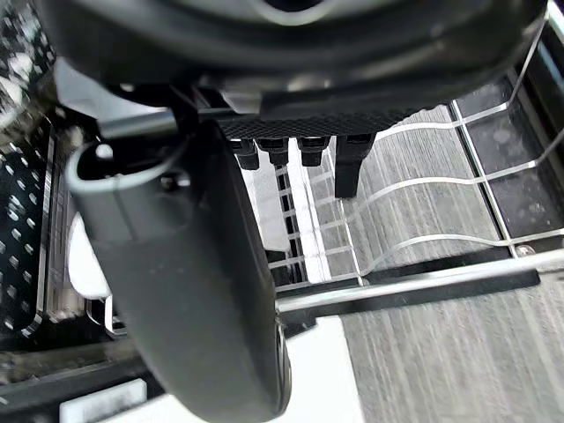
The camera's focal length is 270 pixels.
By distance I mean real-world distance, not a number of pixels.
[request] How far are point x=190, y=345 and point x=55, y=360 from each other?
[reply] 21.9 cm
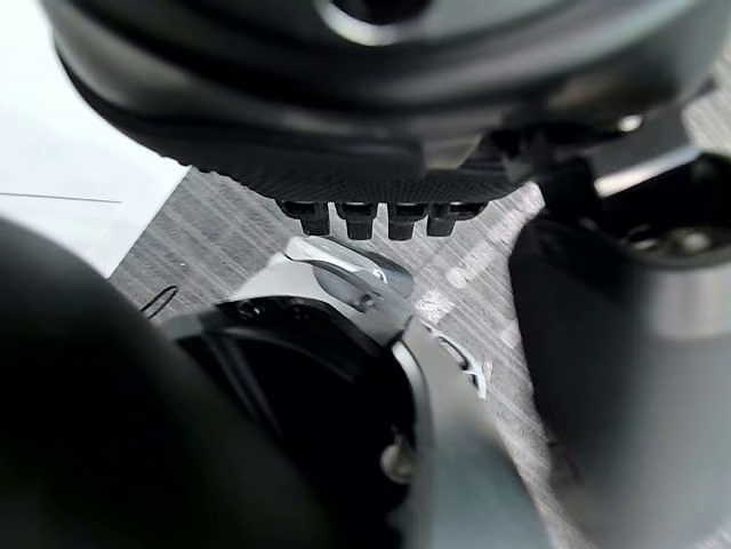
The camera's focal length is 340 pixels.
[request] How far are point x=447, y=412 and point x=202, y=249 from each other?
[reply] 99.7 cm
